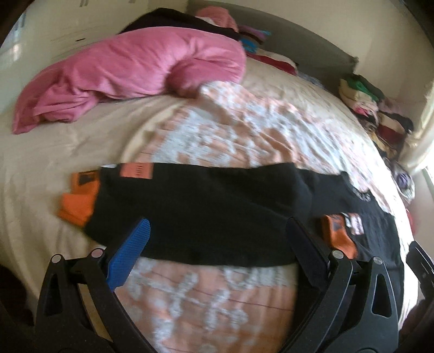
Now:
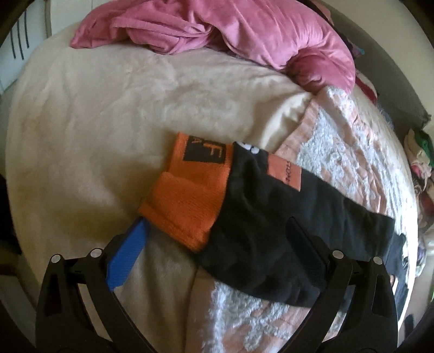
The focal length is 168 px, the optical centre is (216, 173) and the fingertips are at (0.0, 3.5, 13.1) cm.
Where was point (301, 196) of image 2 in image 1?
[154, 181]
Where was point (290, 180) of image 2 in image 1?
[140, 174]
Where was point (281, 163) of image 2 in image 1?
[132, 166]
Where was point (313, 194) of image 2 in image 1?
[165, 176]
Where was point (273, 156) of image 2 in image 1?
[127, 164]
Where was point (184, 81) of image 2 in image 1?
[82, 138]
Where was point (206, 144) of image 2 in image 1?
[86, 173]
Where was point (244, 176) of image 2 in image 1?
[107, 183]
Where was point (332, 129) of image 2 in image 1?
[203, 120]
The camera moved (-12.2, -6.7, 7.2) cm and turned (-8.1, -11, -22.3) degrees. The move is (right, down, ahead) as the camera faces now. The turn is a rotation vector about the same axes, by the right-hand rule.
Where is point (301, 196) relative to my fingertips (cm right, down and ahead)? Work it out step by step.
Same point in image 1: (154, 181)
Lens distortion: too large to triangulate
Estimated depth ≈ 14.4 cm
Right of the camera ≈ 8.1 cm
Down from the camera ≈ 2.2 cm
From the fingertips = (right, down, depth) - fingertips = (8.1, 2.2, 14.4) - (0.0, 3.5, 13.1) = (8.1, -1.3, 1.3) cm
Between the fingers? no
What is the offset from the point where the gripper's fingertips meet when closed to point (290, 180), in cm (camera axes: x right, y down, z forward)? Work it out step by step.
Same point in image 1: (140, 174)
Lens distortion: too large to triangulate
Estimated depth ≈ 14.9 cm
Right of the camera ≈ 7.1 cm
Down from the camera ≈ 0.7 cm
From the fingertips = (right, down, depth) - fingertips = (7.1, 0.7, 14.9) - (0.0, 3.5, 13.1) = (7.1, -2.8, 1.8) cm
Between the fingers? no
